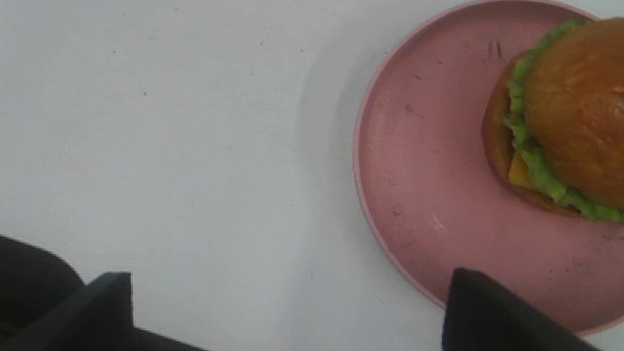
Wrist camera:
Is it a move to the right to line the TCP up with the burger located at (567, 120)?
Yes.
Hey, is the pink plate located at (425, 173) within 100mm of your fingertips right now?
No.
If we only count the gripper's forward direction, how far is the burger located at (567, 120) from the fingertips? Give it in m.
0.140m more.
